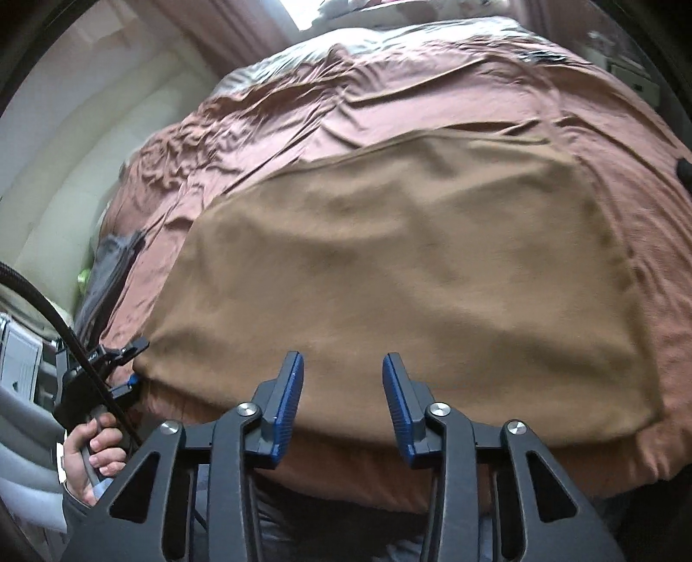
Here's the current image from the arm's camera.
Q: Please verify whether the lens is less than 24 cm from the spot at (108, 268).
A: no
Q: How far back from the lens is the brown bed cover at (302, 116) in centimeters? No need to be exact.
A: 50 cm
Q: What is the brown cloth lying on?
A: The brown cloth is lying on a bed with pinkish bedding.
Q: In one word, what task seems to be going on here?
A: Folding
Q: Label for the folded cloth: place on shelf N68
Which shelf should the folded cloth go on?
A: The folded cloth should go on shelf N68.
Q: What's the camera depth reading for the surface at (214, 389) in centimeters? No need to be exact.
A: 20 cm
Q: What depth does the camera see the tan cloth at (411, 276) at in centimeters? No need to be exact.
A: 18 cm
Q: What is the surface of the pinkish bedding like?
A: Wrinkled and creased
